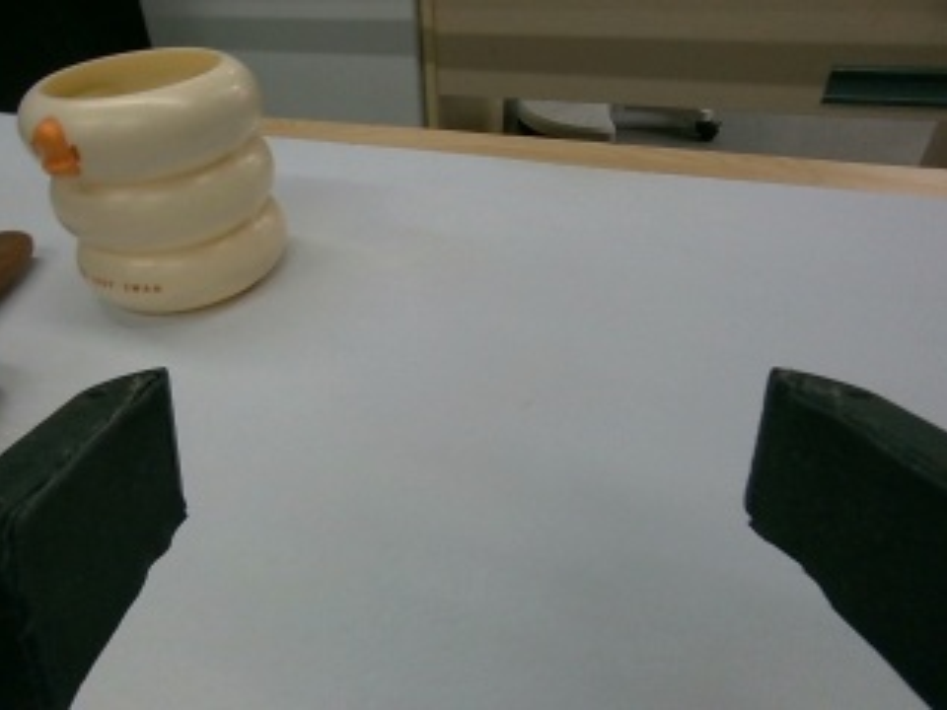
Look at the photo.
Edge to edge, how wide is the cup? 96 mm
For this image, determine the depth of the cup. 247 mm
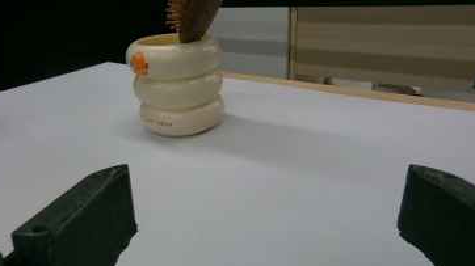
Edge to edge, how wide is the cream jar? 95 mm
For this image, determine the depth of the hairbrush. 261 mm
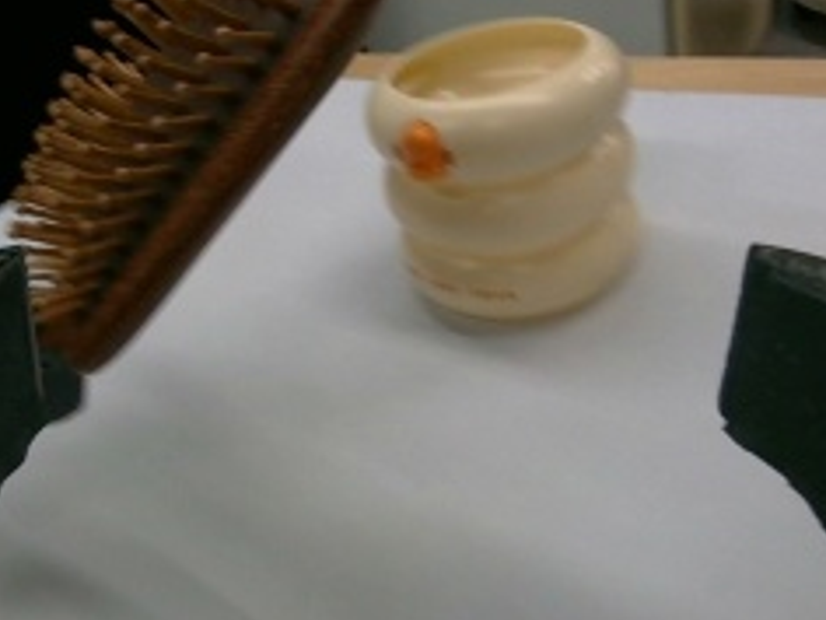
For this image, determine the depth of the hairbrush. 161 mm
